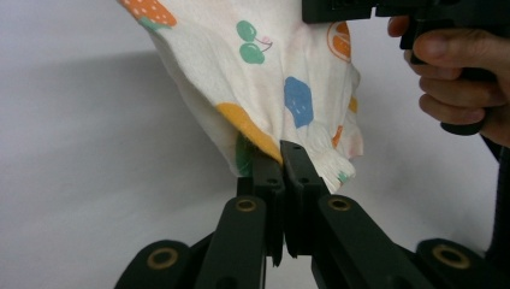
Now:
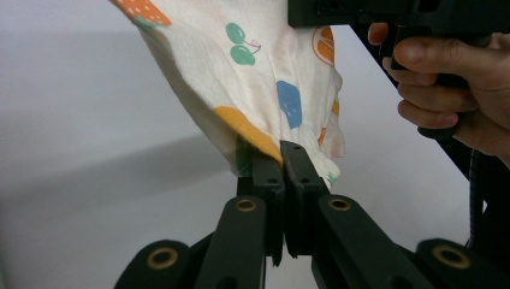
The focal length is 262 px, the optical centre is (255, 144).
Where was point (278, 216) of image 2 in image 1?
on the gripper
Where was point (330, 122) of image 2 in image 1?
moved
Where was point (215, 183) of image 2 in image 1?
[176, 141]
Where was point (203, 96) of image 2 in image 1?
moved
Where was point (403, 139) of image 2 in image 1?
hidden
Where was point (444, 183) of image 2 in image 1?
[472, 163]
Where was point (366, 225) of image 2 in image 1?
on the gripper
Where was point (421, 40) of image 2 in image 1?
moved
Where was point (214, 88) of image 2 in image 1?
moved
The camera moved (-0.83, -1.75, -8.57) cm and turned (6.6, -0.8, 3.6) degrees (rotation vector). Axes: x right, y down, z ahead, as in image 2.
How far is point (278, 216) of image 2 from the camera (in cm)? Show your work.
Match in image 1: it moves with the camera, so can't triangulate
Depth by eye ≈ 7.9 cm
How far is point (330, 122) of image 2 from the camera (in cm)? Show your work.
Match in image 1: it moved, so can't triangulate
Depth by eye ≈ 18.6 cm
